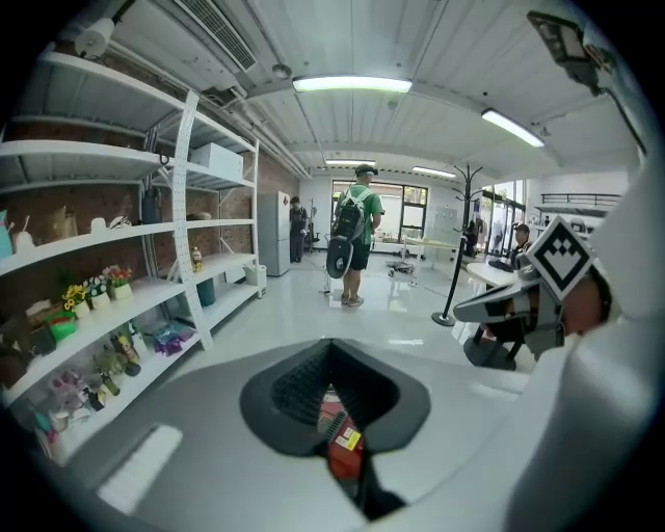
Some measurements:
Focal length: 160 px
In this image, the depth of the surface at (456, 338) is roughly 125.0cm.
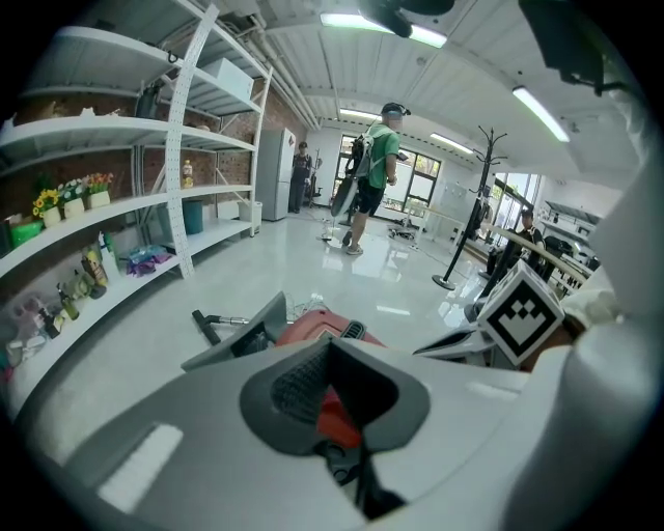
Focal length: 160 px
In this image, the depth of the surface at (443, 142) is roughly 334.8cm.
